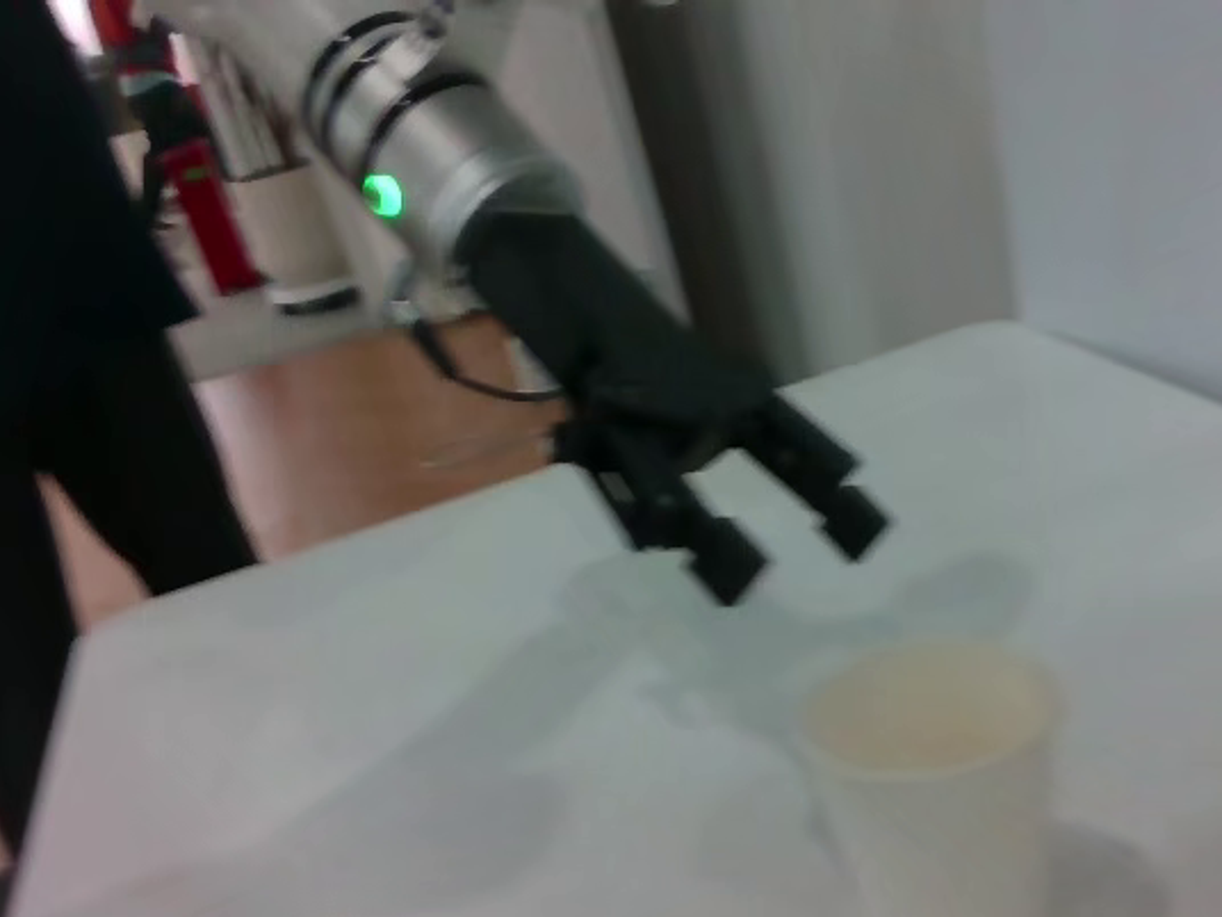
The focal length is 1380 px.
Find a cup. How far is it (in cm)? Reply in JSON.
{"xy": [926, 740], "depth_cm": 43.0}
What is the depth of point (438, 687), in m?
0.636
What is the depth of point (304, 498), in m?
2.657
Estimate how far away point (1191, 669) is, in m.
0.519
